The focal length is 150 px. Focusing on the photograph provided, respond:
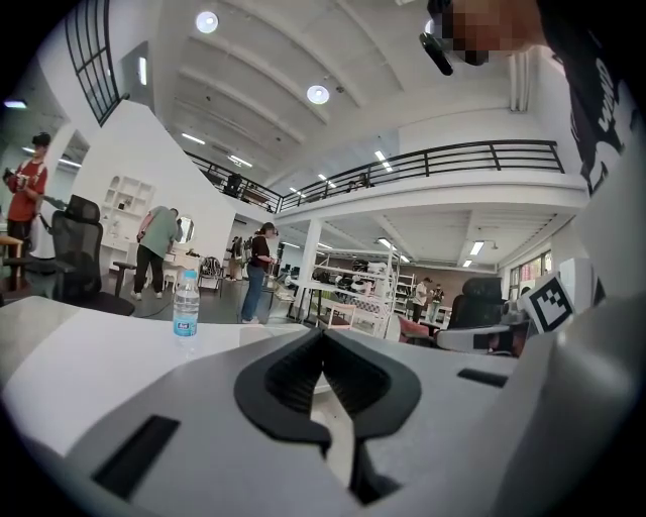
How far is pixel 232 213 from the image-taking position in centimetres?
324.7

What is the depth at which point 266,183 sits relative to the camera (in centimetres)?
731.3

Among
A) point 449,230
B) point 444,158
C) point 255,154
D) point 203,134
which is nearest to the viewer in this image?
point 444,158

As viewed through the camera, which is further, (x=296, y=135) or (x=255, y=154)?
(x=255, y=154)

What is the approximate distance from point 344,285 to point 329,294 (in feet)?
3.920

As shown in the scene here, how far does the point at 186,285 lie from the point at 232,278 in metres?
5.718

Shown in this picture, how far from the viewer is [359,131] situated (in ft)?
12.326

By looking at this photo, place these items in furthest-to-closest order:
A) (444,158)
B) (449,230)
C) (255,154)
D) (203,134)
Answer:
(255,154) > (203,134) > (449,230) > (444,158)

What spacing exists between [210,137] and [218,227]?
17.021ft

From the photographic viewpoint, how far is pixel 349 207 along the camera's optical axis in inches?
127.15

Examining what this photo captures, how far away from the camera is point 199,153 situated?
519.0 cm

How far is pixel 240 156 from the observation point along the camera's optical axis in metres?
5.924

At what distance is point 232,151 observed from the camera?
5596 mm

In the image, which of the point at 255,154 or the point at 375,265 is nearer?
the point at 375,265

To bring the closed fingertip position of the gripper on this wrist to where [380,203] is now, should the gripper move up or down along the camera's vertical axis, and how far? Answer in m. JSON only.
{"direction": "up", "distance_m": 1.074}

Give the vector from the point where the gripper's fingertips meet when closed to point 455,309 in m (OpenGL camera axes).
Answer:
(1.069, -0.377, -0.845)

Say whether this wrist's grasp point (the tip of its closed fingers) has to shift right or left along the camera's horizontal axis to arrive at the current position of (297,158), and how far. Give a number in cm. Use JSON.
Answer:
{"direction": "left", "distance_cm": 103.8}

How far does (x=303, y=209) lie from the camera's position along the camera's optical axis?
168.44 inches

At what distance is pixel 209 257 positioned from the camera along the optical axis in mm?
2788

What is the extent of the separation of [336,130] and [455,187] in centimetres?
442.9

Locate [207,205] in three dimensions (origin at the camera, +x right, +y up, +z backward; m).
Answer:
(-2.500, 1.110, -2.776)

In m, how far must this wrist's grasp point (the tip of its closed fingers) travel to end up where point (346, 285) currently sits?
3.211

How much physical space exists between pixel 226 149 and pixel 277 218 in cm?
433.0

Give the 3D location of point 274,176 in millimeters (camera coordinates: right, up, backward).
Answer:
(-2383, 3992, -6886)

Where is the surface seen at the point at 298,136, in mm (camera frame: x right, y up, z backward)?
(-948, 4796, -5147)

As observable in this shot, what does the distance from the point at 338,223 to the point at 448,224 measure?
3.192 m

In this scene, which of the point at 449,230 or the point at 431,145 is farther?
the point at 449,230
